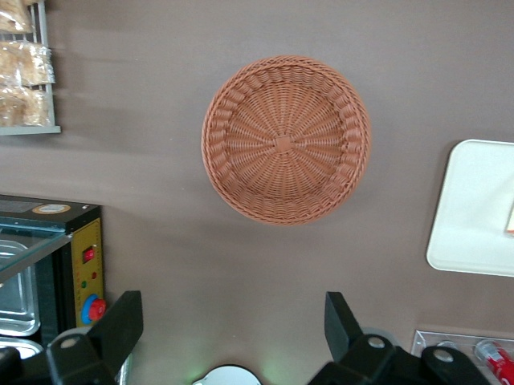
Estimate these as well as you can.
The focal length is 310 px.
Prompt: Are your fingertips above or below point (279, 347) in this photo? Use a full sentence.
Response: The fingertips appear above point (279, 347) in the photo.

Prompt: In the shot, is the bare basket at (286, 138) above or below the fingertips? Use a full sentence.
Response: The bare basket at (286, 138) appears above the fingertips in the shot.

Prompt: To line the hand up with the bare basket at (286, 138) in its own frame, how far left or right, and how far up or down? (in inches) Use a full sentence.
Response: The in-plane displacement from the gripper axis to the bare basket at (286, 138) amounts to 2.6 inches right and 3.5 inches up.

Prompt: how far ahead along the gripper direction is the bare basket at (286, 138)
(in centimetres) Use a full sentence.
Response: Projected onto the approach axis, the distance from the fingertips to the bare basket at (286, 138) comes to 43.6 centimetres.

